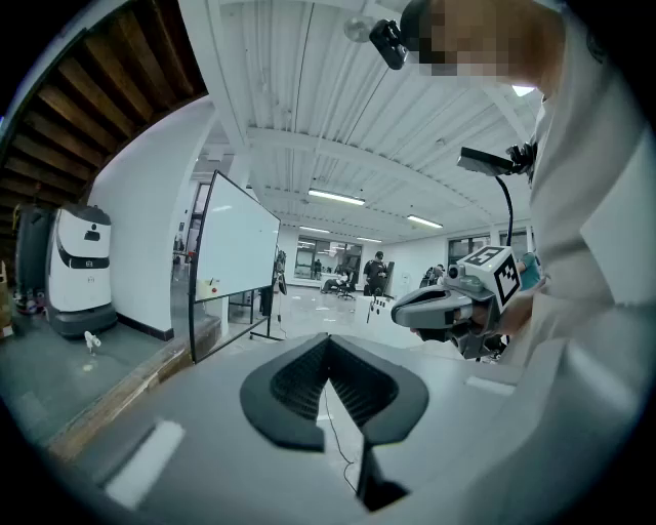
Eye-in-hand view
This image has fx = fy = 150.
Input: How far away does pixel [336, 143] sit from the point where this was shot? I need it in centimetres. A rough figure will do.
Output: It's about 189 cm away.
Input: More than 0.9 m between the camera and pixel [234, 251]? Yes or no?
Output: Yes
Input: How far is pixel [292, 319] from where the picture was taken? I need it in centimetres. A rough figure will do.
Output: Roughly 304 cm from the viewpoint.
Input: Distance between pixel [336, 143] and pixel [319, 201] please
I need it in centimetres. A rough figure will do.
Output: Around 198 cm, point to point.
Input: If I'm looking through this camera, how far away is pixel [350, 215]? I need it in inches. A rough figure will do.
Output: 176 in from the camera.
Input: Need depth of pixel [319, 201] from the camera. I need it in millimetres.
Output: Close to 3831 mm.
